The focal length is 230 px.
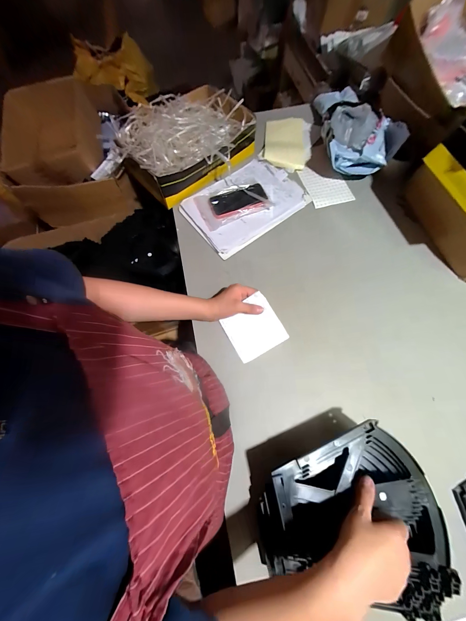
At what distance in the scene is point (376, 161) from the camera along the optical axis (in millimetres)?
647

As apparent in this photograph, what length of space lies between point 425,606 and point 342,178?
91.5 centimetres

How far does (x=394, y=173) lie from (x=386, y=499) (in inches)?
31.26

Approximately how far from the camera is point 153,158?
62.9 centimetres

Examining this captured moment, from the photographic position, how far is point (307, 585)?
0.869 ft

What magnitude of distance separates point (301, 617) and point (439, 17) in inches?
49.16

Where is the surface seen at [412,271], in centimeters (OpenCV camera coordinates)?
(47.0, -10.1, 61.2)

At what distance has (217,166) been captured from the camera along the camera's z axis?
67.2 centimetres

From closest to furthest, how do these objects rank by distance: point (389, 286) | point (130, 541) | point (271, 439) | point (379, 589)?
point (130, 541) < point (379, 589) < point (271, 439) < point (389, 286)

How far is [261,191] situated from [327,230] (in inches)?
8.53

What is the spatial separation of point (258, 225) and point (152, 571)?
648 mm

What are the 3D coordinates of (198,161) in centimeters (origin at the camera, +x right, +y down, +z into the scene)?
(-9.0, -39.1, 61.1)

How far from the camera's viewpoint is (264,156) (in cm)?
69.6

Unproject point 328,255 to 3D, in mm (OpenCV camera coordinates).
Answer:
(271, -158, 667)

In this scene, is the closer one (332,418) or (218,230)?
(332,418)

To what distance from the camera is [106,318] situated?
9.90 inches

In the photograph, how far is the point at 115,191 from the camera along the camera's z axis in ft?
2.442

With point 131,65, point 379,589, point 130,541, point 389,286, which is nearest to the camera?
point 130,541

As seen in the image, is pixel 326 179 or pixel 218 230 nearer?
pixel 218 230

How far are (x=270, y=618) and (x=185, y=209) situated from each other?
30.48 inches

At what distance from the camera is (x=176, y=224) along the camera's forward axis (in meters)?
0.668

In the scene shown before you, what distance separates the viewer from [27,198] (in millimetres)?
740

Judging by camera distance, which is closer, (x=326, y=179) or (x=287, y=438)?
(x=287, y=438)
